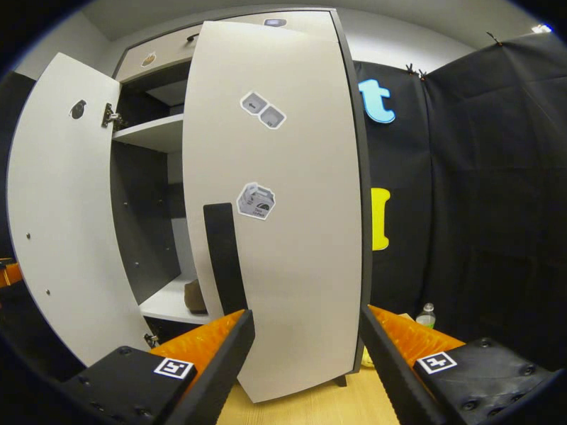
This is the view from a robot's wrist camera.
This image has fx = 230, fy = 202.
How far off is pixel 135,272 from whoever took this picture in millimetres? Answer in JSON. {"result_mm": 440}
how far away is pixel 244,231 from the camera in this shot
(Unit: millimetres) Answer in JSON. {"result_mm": 320}
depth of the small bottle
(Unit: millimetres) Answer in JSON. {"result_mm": 533}
